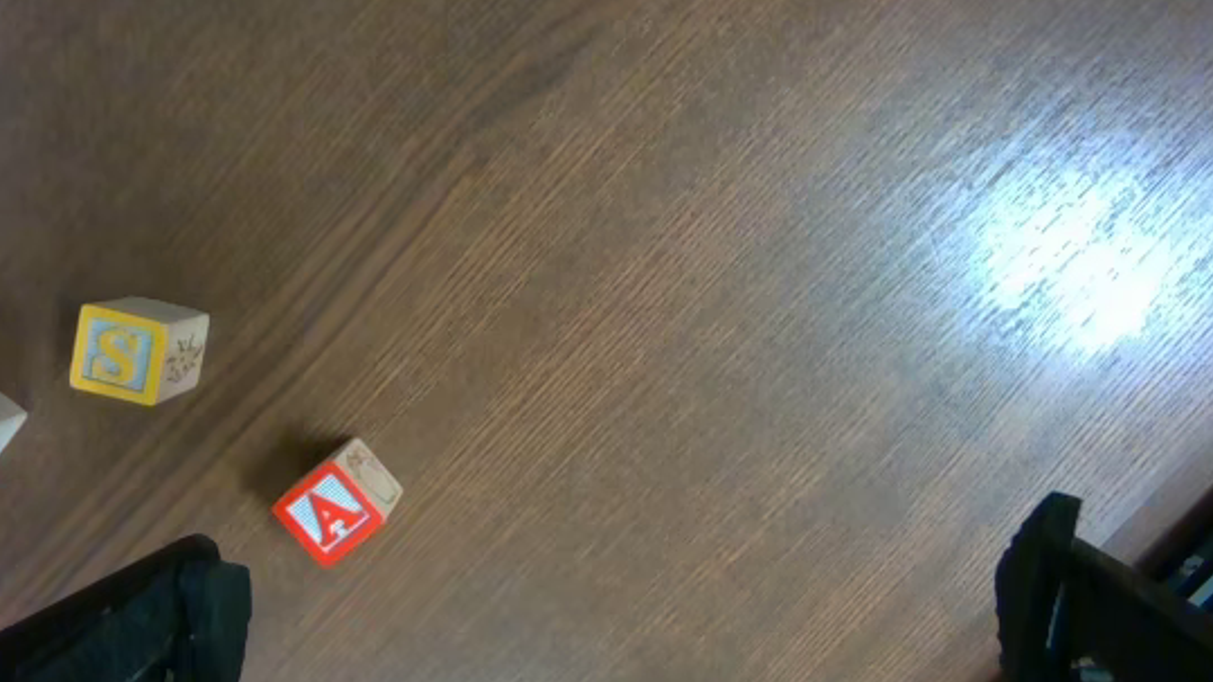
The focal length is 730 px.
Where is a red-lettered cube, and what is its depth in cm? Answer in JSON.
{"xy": [334, 509], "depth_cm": 26.2}
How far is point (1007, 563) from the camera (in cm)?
9.3
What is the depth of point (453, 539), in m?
0.296
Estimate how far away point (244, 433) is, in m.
0.289
